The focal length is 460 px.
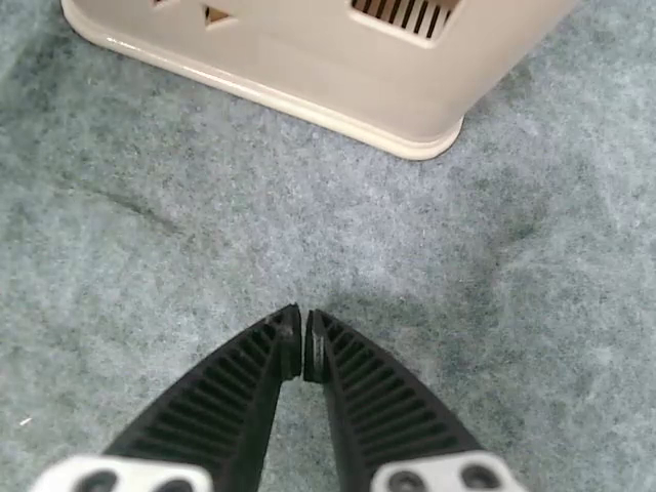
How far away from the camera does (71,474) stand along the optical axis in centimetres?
6.6

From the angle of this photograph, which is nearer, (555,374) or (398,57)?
(398,57)

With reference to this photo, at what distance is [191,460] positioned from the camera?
7.6 centimetres

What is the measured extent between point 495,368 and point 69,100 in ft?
0.54

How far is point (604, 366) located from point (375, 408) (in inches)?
4.29

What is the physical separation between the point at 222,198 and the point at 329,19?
0.07 m

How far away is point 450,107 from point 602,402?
11.1cm

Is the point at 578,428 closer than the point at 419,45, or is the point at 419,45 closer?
the point at 419,45

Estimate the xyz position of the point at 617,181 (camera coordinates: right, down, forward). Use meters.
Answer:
(0.106, -0.024, 0.176)

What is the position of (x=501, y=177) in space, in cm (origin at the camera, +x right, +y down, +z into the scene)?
(6.0, -2.5, 17.0)

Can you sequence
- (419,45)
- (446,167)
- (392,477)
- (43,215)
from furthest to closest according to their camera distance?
(446,167)
(43,215)
(419,45)
(392,477)

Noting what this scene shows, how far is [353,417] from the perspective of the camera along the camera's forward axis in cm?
8.9

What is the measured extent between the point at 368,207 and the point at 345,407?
0.270 feet

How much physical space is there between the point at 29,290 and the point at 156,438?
8.5 centimetres

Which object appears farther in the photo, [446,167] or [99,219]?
[446,167]

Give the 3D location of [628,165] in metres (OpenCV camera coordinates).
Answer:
(0.111, -0.031, 0.178)

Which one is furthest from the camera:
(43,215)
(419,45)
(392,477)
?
(43,215)

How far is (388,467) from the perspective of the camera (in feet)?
0.24

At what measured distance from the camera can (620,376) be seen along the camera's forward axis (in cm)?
16.0

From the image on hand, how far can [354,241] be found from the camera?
156 mm

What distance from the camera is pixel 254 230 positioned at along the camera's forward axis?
15.1 centimetres

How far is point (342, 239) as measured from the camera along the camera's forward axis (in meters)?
0.16

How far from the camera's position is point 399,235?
15.9 cm
